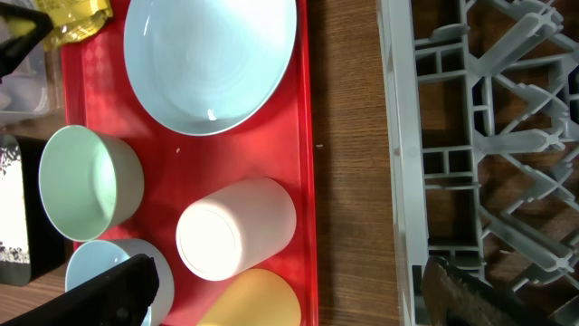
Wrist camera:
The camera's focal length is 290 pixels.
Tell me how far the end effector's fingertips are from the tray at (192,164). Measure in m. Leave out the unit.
0.231

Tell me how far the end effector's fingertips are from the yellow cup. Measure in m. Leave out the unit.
0.163

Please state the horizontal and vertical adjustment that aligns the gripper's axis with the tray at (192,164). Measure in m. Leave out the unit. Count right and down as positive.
-0.099, 0.057

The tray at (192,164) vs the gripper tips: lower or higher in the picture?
higher

